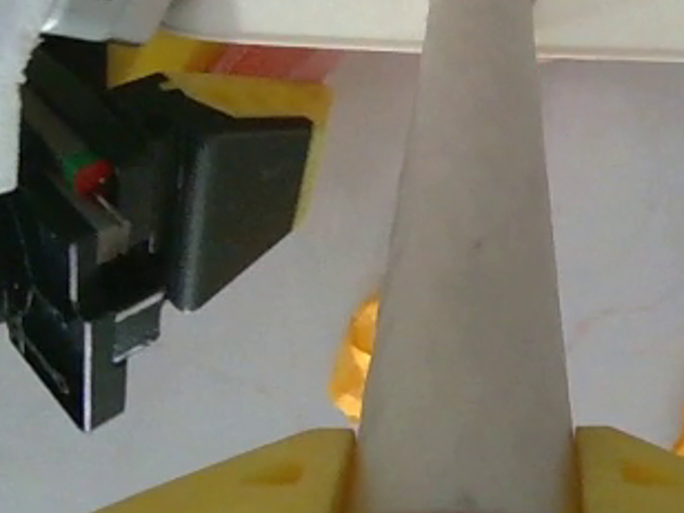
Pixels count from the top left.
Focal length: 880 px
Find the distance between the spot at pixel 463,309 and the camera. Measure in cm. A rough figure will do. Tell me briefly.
Maybe 9 centimeters.
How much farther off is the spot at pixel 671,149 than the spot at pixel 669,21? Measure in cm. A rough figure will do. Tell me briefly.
That's about 9 centimeters.
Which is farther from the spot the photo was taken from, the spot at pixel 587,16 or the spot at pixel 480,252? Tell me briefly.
Farther: the spot at pixel 587,16
